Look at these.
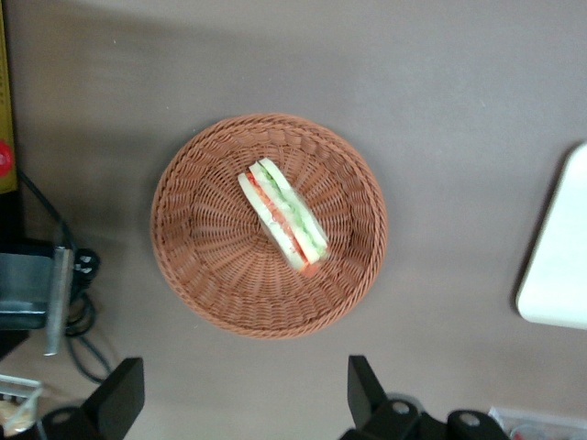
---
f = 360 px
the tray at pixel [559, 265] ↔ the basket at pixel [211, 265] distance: 49.7 cm
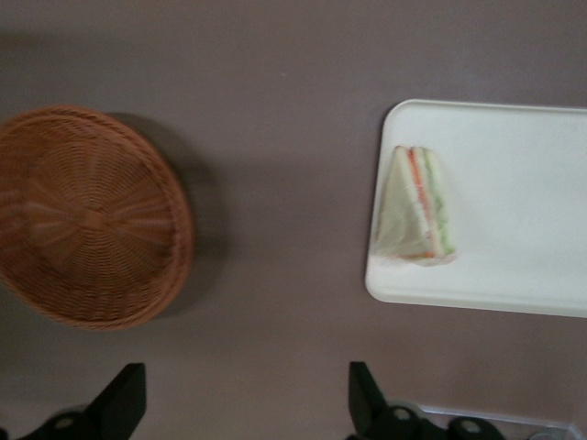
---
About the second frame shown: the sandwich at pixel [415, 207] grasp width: 7.9 cm
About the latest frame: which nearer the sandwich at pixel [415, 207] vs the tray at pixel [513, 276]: The sandwich
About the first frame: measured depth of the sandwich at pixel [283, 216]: 39.3 cm
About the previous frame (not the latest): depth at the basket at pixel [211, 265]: 49.6 cm
